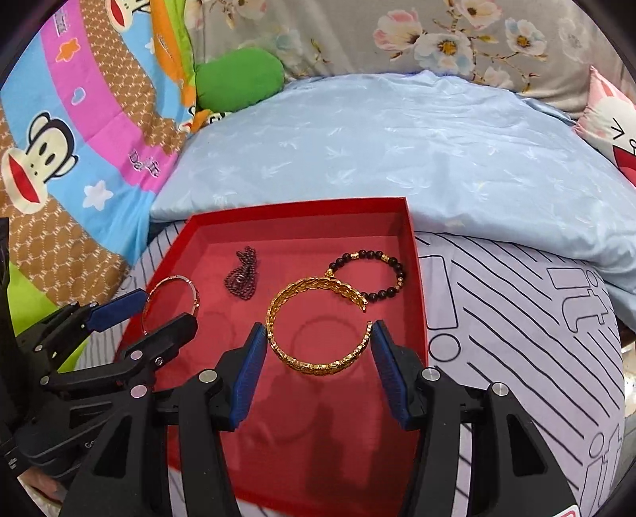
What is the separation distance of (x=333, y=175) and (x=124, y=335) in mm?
285

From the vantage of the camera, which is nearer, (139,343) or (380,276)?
(139,343)

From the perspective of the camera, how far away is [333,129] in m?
0.382

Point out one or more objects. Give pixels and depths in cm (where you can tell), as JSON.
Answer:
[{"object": "red box", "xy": [302, 219], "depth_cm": 24.7}, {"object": "bangle", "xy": [175, 277]}, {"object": "gold leaf cuff", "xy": [314, 366]}]

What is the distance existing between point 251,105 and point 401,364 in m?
0.900

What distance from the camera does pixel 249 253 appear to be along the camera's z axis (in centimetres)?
25.7

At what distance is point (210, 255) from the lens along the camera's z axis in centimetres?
27.9

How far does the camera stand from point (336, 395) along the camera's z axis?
0.517 ft

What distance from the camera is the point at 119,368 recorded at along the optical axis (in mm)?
76

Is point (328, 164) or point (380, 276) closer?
point (380, 276)

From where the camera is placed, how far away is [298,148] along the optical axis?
352 millimetres

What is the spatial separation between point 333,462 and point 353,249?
189 millimetres

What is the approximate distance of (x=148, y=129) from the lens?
0.414m

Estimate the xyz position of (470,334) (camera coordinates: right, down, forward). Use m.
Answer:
(0.119, 0.053, 0.163)

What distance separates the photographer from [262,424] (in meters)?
0.150

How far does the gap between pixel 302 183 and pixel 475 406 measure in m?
0.276

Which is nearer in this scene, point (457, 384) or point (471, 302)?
point (457, 384)

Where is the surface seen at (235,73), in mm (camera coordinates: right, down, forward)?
(-292, -682, 629)
